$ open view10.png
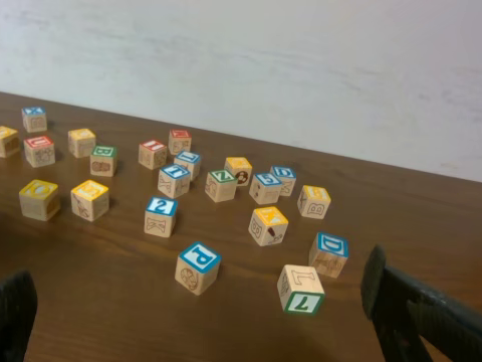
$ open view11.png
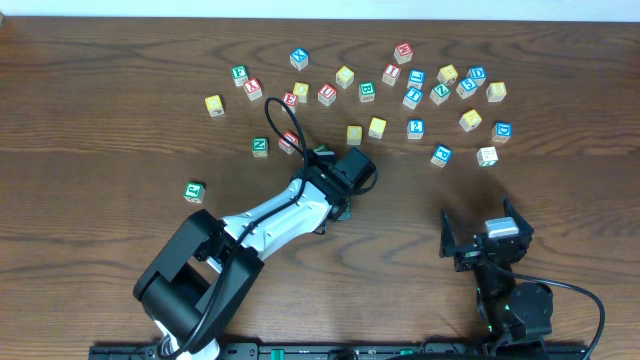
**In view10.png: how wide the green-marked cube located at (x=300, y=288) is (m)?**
0.042 metres.

